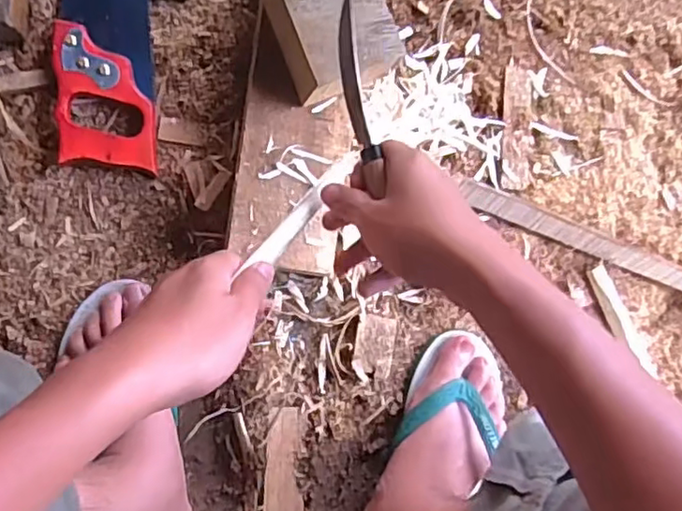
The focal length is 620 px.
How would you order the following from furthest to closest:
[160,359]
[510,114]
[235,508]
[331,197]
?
[510,114] → [235,508] → [331,197] → [160,359]

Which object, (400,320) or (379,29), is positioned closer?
(379,29)

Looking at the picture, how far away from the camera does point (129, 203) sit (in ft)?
1.91

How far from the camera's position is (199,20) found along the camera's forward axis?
23.19 inches

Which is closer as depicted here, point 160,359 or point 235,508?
point 160,359

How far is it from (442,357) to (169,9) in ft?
1.40

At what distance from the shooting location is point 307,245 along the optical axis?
0.55 m

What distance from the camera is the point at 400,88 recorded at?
609mm

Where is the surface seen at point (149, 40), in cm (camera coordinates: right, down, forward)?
(-18.2, -20.5, 57.5)

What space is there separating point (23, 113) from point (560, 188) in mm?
522

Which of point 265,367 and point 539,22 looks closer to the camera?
point 265,367

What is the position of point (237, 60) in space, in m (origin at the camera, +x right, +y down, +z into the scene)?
(-0.100, -0.188, 0.588)

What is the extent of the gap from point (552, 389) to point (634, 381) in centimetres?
3.7

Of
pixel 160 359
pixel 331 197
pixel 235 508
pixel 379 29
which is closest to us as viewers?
pixel 160 359

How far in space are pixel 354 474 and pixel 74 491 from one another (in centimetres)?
28.0

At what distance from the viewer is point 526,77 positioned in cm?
64.1

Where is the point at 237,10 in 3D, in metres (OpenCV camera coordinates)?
(-0.101, -0.240, 0.597)

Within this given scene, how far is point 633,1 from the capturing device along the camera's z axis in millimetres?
680

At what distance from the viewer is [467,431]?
59.7cm

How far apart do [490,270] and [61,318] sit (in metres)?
0.41

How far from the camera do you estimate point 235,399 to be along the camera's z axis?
1.882ft

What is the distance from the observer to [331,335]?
599 millimetres

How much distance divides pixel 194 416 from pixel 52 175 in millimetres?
263
